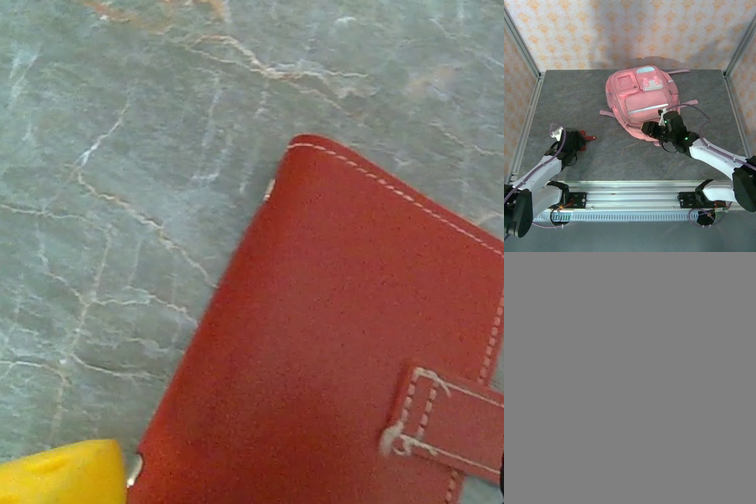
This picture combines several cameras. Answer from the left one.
**How close are the fingertips to the red wallet near (335, 391), distance-wise?**
1.2 inches

